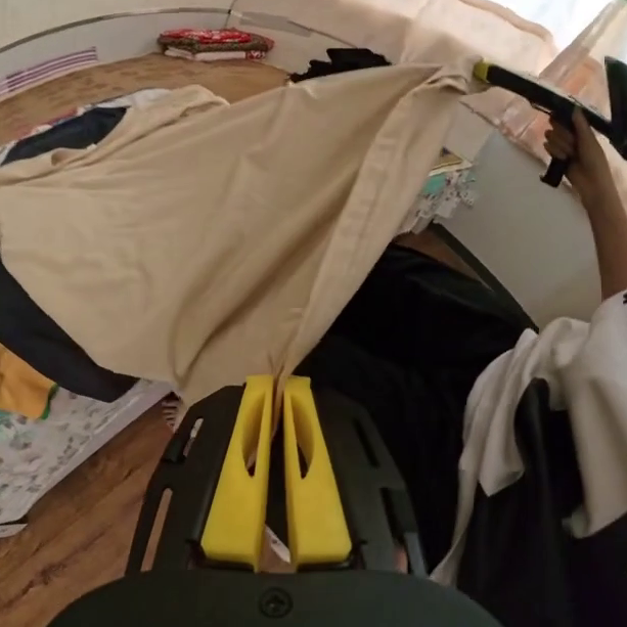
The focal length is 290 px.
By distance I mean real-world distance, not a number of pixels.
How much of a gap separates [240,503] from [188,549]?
0.060 feet

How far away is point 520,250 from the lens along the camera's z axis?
1.474 m

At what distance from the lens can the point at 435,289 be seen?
1.219ft

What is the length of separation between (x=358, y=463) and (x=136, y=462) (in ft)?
3.128

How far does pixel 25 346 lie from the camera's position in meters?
0.203

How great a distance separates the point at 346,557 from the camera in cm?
5.1

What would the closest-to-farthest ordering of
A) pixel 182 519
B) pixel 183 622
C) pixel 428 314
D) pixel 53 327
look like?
pixel 183 622, pixel 182 519, pixel 53 327, pixel 428 314

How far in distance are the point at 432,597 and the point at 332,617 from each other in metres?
0.021

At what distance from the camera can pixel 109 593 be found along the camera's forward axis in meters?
0.028

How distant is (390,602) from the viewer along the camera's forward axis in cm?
3.5

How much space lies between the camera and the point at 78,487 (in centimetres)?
59.9

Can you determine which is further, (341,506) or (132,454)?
(132,454)

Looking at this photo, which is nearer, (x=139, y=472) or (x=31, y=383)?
(x=31, y=383)

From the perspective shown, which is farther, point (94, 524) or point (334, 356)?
point (94, 524)

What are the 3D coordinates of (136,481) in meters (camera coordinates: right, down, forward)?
(-0.556, 0.502, 0.679)

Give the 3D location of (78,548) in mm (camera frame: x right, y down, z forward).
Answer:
(-737, 692, 483)

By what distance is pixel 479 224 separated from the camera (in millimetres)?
1614

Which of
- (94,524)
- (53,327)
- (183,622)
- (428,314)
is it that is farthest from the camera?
(94,524)

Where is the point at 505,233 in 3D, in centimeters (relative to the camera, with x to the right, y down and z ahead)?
(112.9, -52.0, 150.4)

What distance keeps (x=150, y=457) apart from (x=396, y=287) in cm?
86.4

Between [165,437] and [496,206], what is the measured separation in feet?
6.470

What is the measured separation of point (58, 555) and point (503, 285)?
2576 millimetres

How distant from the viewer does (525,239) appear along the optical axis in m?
1.416
